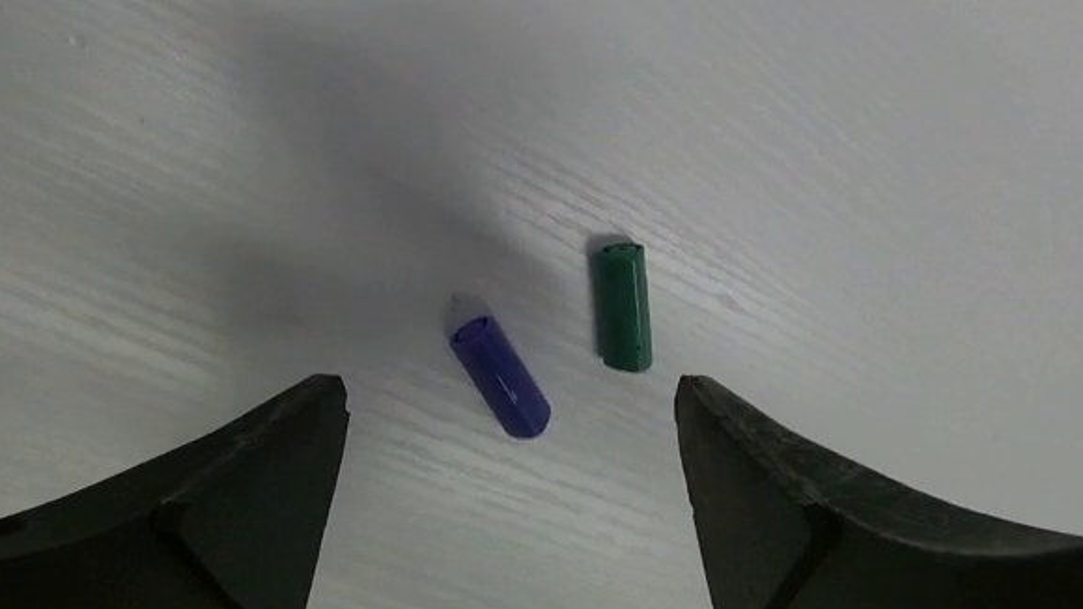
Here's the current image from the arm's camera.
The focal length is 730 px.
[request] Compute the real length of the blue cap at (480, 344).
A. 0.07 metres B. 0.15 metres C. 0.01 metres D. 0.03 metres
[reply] D
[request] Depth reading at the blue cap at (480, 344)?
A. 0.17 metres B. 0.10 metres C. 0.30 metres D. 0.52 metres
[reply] A
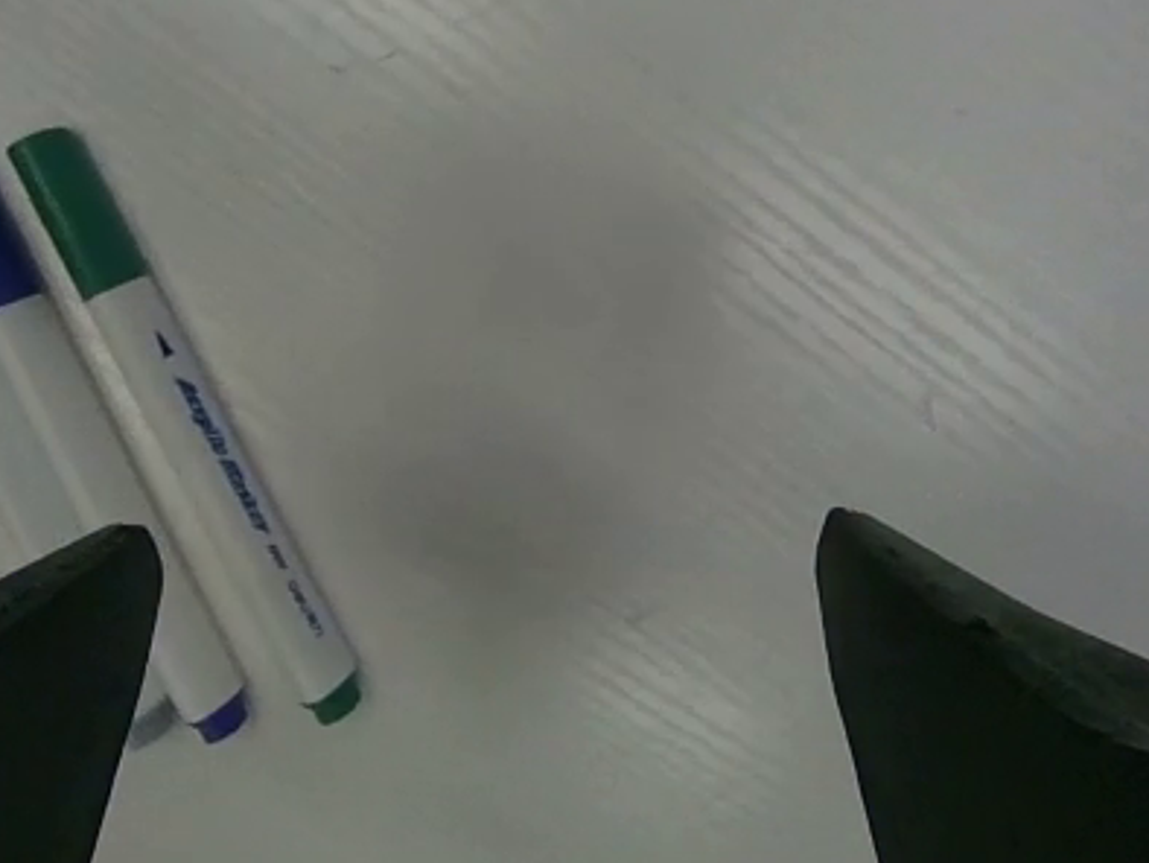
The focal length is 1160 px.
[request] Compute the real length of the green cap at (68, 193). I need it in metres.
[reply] 0.03 metres
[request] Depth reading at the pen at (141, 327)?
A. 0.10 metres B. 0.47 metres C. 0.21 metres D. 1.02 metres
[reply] C
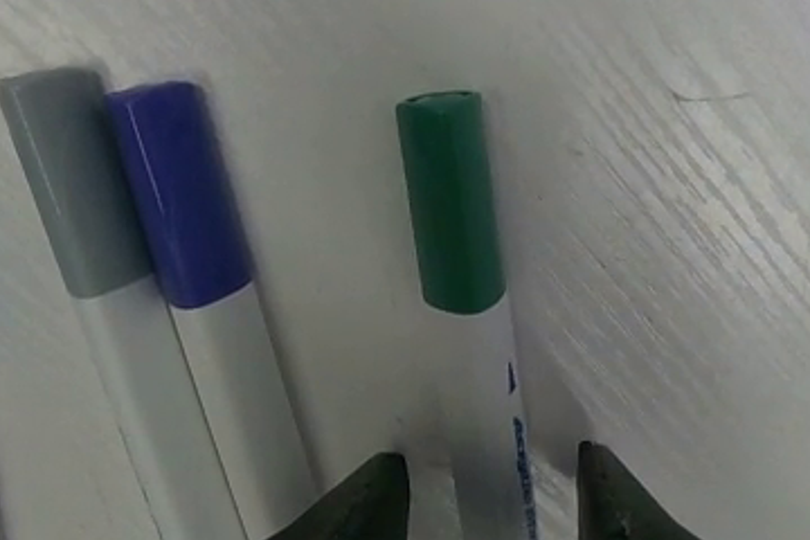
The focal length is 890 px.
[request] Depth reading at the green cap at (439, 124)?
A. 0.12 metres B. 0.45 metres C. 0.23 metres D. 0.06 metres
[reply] A
